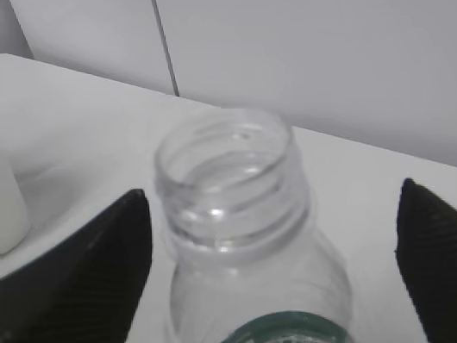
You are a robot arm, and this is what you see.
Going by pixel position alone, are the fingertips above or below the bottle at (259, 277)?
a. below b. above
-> b
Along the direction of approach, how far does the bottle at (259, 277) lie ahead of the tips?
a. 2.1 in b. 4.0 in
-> b
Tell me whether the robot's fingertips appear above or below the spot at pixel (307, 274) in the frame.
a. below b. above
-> b
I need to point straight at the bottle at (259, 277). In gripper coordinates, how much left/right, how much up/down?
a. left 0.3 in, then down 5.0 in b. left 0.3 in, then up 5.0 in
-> a
